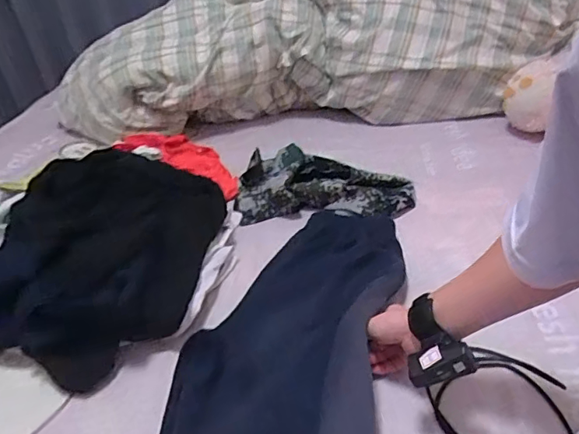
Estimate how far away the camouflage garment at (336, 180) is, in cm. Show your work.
Endpoints: (236, 196), (414, 189)
Physical span ~ 35.4 cm
Apparent span = sqrt((414 - 236)**2 + (196 - 189)**2) = 178 px
Focal length ~ 500 px
Depth = focal length * physical span / apparent span = 500 * 35.4 / 178 = 99.4 cm
